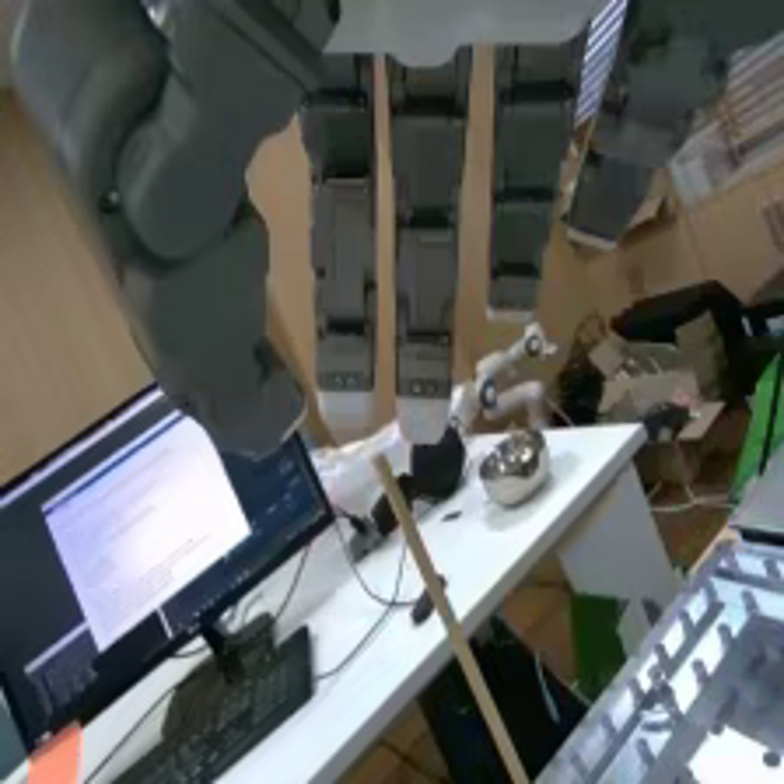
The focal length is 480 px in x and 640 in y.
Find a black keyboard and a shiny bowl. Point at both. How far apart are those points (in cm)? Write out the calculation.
Black keyboard: at (218, 715), depth ≈ 68.9 cm
Shiny bowl: at (512, 467), depth ≈ 72.3 cm
Gap across the image ≈ 50.8 cm
Depth gap = 72.3 - 68.9 = 3.4 cm
Straight-line distance = √(gap across the image² + depth gap²) = √(50.8² + 3.4²) = 50.9 cm
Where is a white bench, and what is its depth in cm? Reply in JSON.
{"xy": [376, 656], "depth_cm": 60.9}
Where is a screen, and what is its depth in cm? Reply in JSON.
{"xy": [141, 533], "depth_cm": 81.2}
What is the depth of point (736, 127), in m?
2.366
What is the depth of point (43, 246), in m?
2.232
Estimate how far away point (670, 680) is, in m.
0.274
